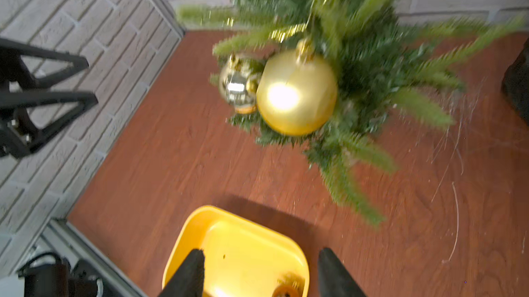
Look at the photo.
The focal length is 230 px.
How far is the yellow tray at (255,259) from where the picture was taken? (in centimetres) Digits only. 42.8
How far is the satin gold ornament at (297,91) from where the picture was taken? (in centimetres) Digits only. 16.2
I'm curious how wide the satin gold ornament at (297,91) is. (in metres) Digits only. 0.060
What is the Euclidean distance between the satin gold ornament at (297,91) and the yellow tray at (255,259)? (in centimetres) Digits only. 36.5
